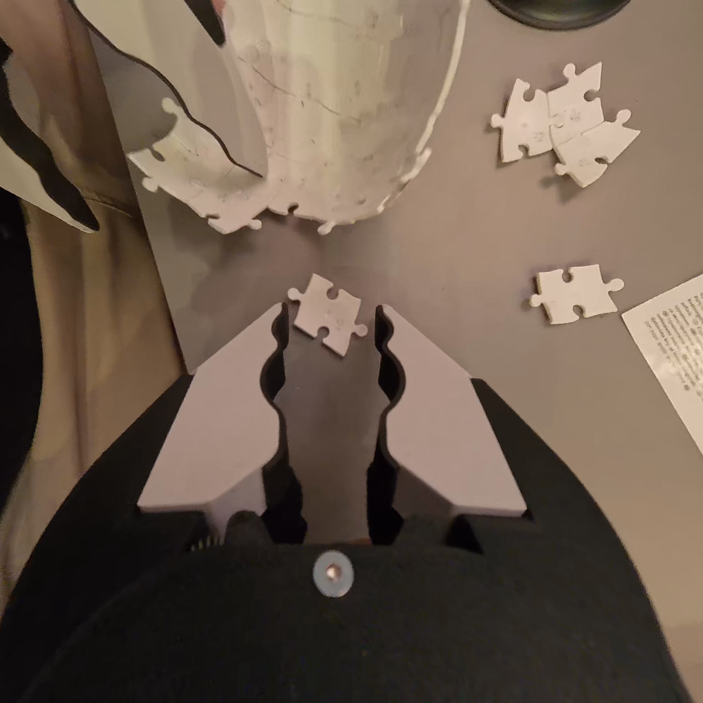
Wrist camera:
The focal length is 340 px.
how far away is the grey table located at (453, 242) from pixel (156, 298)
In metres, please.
0.176 metres or so.
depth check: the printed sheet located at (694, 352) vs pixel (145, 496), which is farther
The printed sheet located at (694, 352), I'd say.
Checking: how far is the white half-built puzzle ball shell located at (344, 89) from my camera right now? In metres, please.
0.140 metres from the camera.
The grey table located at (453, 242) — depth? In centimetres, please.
Looks like 16.5 centimetres.
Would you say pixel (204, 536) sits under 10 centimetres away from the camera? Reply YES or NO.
YES
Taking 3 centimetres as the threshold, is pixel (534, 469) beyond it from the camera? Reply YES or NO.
YES
